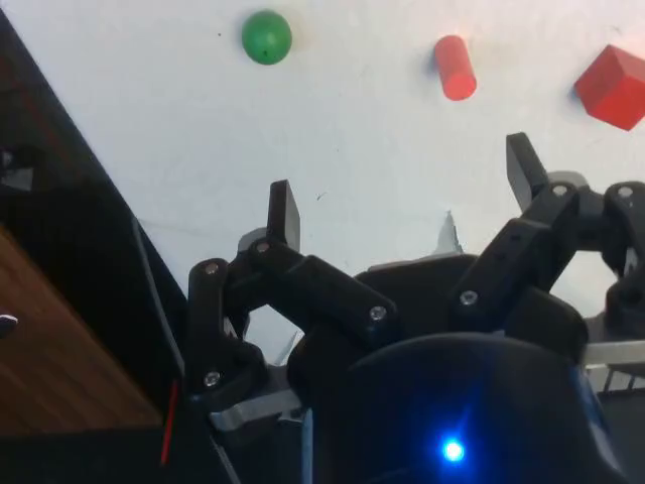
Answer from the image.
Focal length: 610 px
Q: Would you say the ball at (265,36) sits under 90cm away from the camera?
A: yes
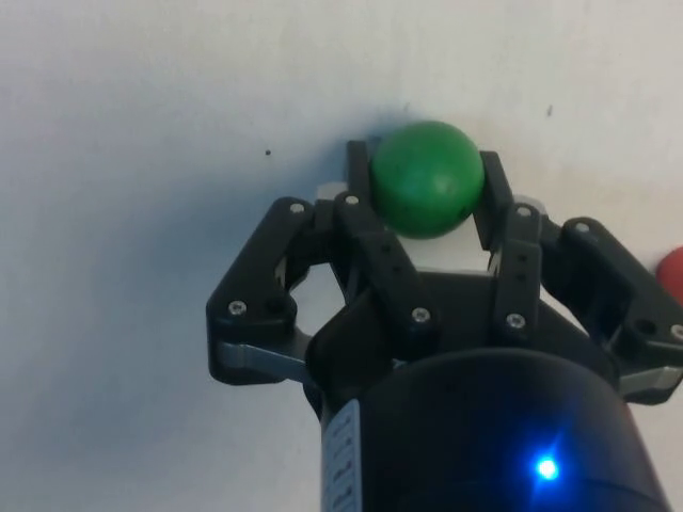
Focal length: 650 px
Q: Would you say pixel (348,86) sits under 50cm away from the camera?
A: yes
